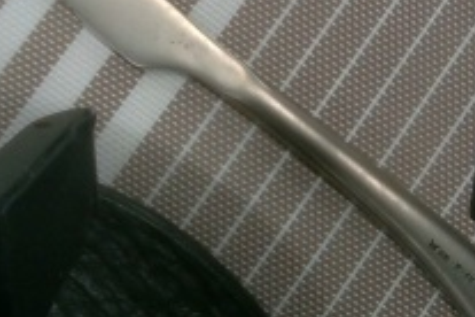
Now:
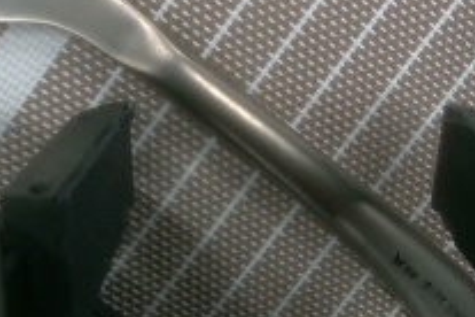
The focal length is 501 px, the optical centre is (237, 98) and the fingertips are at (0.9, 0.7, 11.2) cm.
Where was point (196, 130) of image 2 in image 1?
[274, 145]
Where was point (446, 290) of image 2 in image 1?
[474, 272]
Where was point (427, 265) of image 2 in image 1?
[460, 245]
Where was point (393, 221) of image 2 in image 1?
[429, 217]
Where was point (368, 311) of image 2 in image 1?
[413, 295]
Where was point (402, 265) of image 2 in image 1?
[436, 249]
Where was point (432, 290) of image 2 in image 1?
[462, 271]
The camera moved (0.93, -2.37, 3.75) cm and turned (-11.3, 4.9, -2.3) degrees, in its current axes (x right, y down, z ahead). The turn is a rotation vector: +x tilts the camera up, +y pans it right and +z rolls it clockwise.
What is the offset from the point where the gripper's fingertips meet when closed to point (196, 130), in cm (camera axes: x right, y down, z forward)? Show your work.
Match in image 1: (274, 145)
Lens distortion: small
With the camera's turn undone = (274, 145) rotated by (11.3, -4.9, 2.3) degrees = (231, 46)
Shift in y = 46 - 130 = -84 px
Pixels from centre = 46 - 98 = -52 px
Depth = (focal length * move down - pixels from centre * move ahead) / shift = (501 * (-2.37) - (-52) * 3.75) / (-84) = (-1187.37 - (-195)) / (-84) = -992.37 / (-84) = 11.8 cm
Right of the camera = (x - centre x) * depth / focal length = (196 - 237) * 11.8 / 501 = -1.0 cm
Down from the camera = (y - centre y) * depth / focal length = (130 - 98) * 11.8 / 501 = 0.8 cm
Offset = (right, down, depth) - fingertips = (-1.0, 0.8, 11.8) - (0.9, 0.7, 11.2) = (-1.9, 0.1, 0.6) cm
Would the fingertips close on that exact spot? maybe
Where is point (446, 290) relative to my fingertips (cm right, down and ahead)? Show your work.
Match in image 1: (474, 272)
Lens distortion: small
With the camera's turn undone = (474, 272) rotated by (11.3, -4.9, 2.3) degrees = (409, 171)
Shift in y = 171 - 290 = -119 px
Pixels from centre = 171 - 98 = 73 px
Depth = (focal length * move down - pixels from centre * move ahead) / shift = (501 * (-2.37) - 73 * 3.75) / (-119) = (-1187.37 - 273.75) / (-119) = -1461.12 / (-119) = 12.3 cm
Right of the camera = (x - centre x) * depth / focal length = (446 - 237) * 12.3 / 501 = 5.1 cm
Down from the camera = (y - centre y) * depth / focal length = (290 - 98) * 12.3 / 501 = 4.7 cm
Offset = (right, down, depth) - fingertips = (5.1, 4.7, 12.3) - (0.9, 0.7, 11.2) = (4.2, 4.0, 1.1) cm
Would the fingertips close on that exact spot? no
